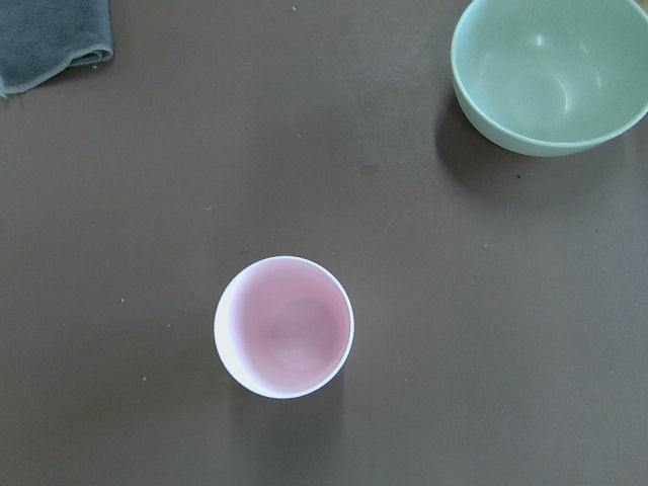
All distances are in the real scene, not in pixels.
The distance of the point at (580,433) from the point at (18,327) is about 40.7 centimeters.
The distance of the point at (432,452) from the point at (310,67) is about 30.6 centimeters.
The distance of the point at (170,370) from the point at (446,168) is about 25.2 centimeters.
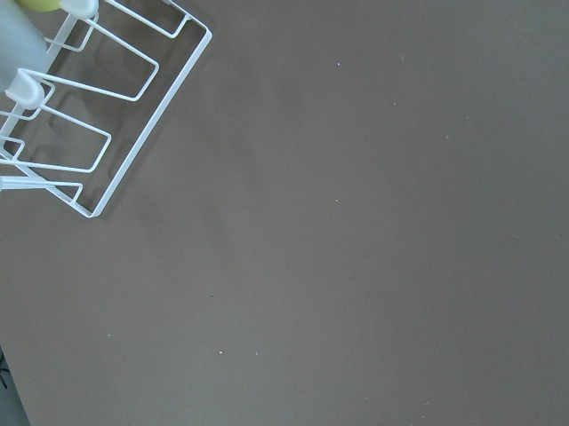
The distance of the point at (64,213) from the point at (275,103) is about 25.7 centimeters.
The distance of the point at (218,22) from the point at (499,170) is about 31.1 centimeters.
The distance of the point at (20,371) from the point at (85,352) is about 8.7 centimeters.
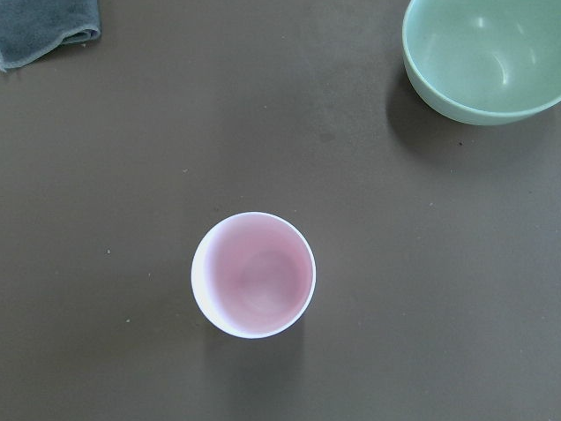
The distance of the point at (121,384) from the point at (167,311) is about 6.5 centimeters.
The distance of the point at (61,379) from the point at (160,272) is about 11.4 centimeters.
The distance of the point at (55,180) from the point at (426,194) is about 32.6 centimeters.
